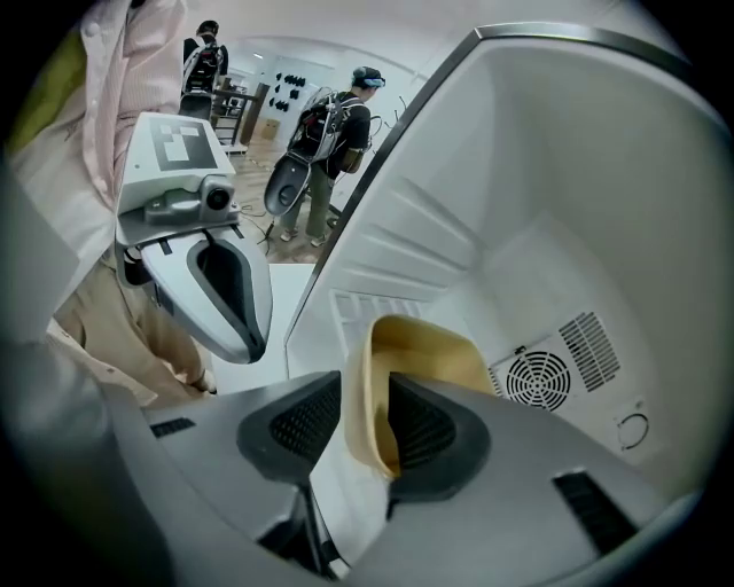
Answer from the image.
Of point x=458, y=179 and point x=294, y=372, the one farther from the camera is point x=294, y=372.
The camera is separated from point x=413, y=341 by 15.0 cm.
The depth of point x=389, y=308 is 21.7 cm.
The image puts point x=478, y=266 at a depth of 21.9 cm.
